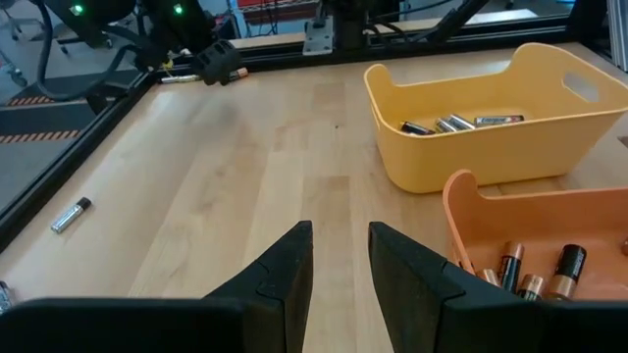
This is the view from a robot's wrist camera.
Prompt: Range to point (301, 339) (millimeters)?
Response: 80 millimeters

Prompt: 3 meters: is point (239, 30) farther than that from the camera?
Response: no

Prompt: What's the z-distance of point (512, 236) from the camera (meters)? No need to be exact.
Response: 0.24 meters

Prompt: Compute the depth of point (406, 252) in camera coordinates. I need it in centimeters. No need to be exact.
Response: 8 centimeters

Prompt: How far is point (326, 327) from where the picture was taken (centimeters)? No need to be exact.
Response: 22 centimeters

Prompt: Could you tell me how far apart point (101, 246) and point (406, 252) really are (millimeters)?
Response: 325 millimeters

